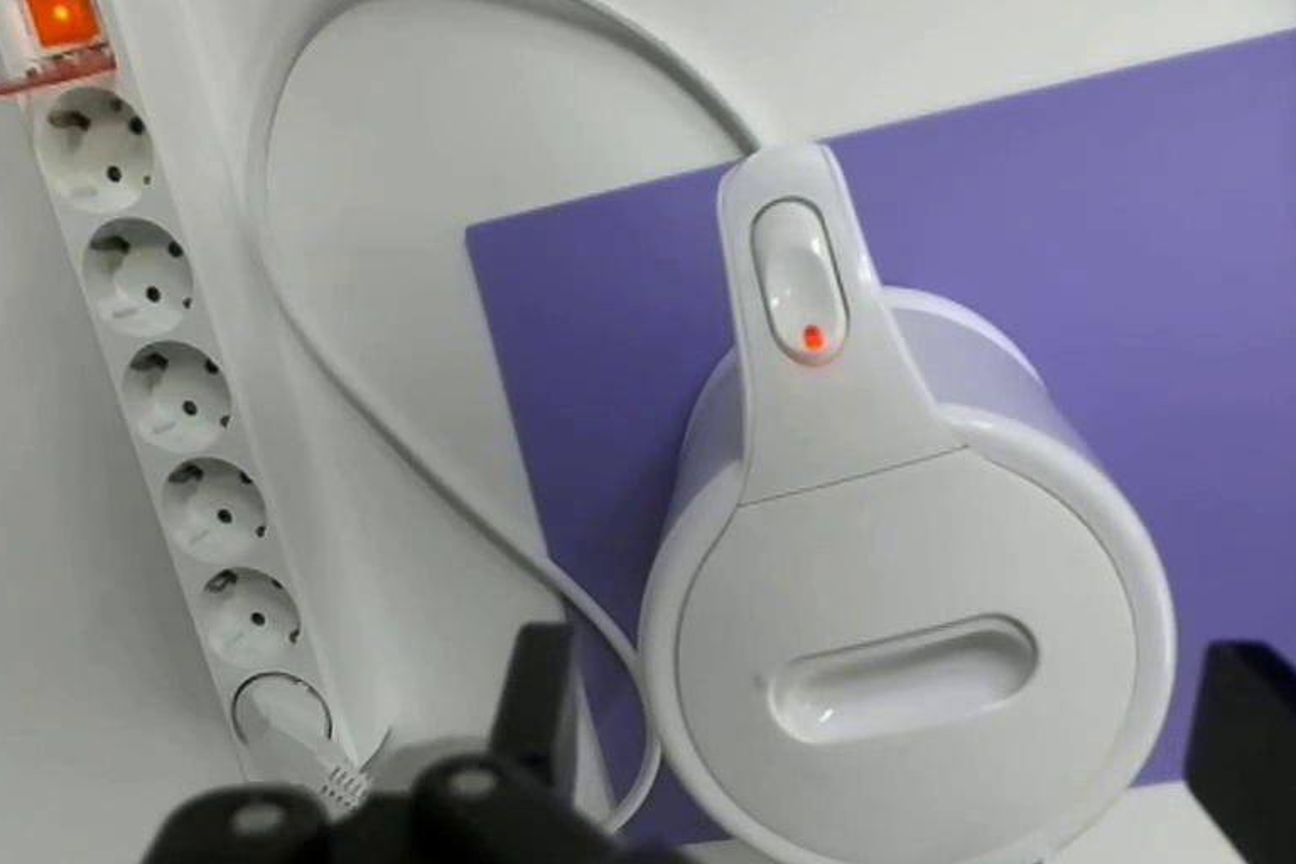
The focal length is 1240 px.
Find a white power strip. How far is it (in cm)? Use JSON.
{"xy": [174, 388], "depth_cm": 45.1}
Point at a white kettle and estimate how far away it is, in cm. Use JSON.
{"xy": [908, 559], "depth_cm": 27.6}
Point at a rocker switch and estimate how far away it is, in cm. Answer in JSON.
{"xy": [795, 262], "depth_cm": 26.3}
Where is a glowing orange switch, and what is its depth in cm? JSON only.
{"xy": [61, 9], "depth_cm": 40.1}
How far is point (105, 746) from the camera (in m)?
0.528
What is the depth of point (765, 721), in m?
0.291
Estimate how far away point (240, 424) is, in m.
0.436
